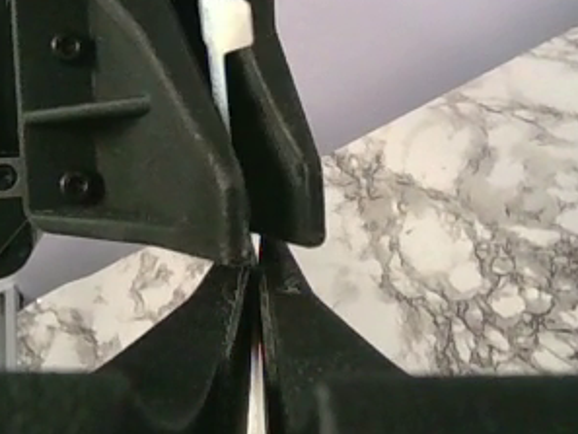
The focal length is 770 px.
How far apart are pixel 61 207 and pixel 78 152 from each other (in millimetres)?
11

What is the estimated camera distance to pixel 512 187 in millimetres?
632

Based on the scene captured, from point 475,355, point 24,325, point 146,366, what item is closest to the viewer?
point 146,366

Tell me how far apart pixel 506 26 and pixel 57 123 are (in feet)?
2.501

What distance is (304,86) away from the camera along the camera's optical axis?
77.4cm

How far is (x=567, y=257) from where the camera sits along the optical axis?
54.8 cm

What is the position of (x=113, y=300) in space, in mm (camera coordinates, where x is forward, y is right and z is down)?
(704, -161, 76)

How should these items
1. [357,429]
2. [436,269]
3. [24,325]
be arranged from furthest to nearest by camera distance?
[24,325] → [436,269] → [357,429]

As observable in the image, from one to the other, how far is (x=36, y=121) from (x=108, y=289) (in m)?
0.601

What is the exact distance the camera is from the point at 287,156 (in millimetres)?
119

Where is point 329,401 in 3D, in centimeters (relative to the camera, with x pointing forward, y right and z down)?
(3.6, 0.2, 0.8)

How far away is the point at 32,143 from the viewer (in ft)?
0.460

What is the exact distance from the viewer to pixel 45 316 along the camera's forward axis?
725 mm

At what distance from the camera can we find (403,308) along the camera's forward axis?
0.566 metres

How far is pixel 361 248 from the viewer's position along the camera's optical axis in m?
0.637

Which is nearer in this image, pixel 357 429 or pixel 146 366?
pixel 357 429

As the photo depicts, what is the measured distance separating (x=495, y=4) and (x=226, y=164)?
761mm

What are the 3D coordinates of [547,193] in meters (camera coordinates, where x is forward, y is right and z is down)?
(0.610, 0.204, -0.019)

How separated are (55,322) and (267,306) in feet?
2.125

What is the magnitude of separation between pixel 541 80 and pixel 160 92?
691 mm

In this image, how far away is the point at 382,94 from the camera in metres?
0.809

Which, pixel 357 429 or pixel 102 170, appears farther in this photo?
pixel 102 170

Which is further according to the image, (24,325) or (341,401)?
(24,325)
